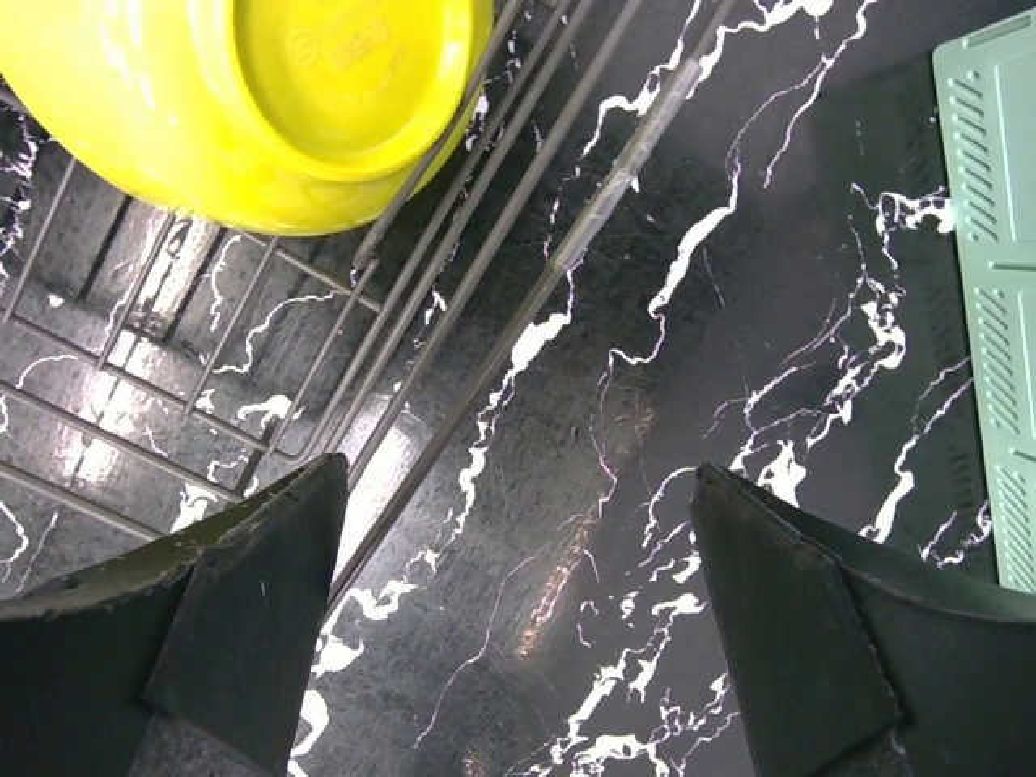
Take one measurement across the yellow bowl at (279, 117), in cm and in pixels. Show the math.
Real size ≈ 8.5 cm
Edge pixels: (36, 117), (450, 117)
Size in pixels = 450 - 36 = 414 px
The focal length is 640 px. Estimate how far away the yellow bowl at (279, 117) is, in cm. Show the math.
Depth = focal length * real size / size in pixels = 640 * 8.5 / 414 = 13.1 cm
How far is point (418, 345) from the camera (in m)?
0.238
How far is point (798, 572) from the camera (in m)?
0.094
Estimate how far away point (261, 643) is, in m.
0.101
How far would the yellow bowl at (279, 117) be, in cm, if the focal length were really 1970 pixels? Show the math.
Depth = focal length * real size / size in pixels = 1970 * 8.5 / 414 = 40.4 cm
